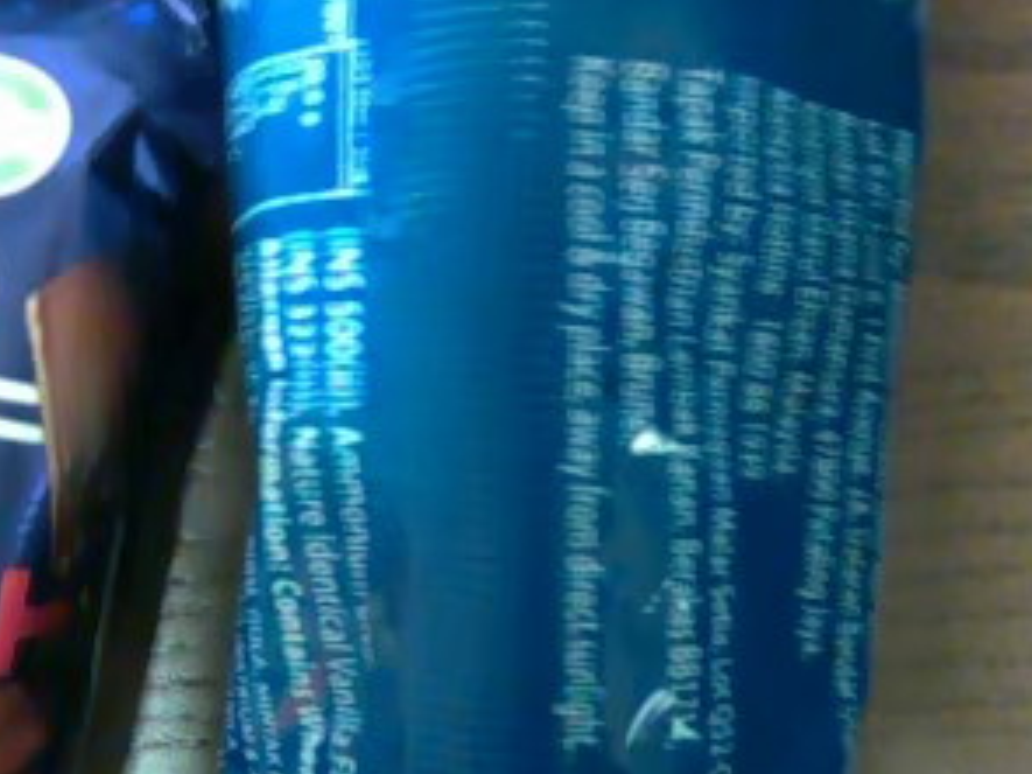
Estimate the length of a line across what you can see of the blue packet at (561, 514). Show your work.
Physical span ~ 3.9 cm
Endpoints: (257, 514), (883, 514)
Apparent span = 883 - 257 = 626 px
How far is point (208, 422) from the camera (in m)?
0.103
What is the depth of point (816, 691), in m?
0.069
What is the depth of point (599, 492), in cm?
6.3
